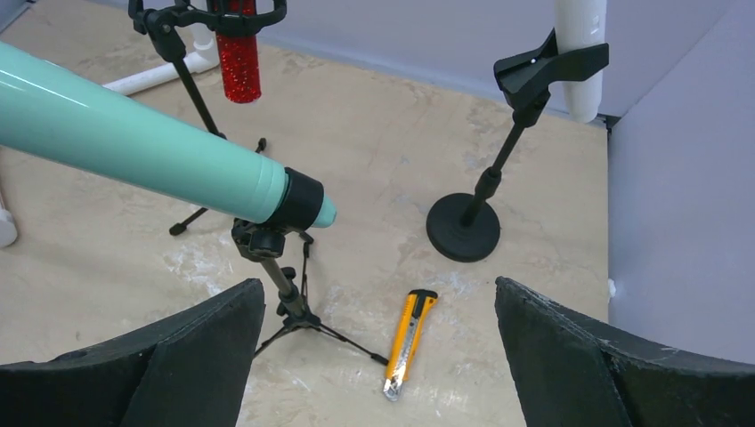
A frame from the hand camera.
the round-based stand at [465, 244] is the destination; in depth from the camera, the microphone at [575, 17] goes farther
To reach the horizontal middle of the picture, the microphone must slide left.
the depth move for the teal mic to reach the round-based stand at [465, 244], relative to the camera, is farther
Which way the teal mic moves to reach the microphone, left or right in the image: right.
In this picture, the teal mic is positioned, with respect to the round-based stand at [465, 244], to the left.
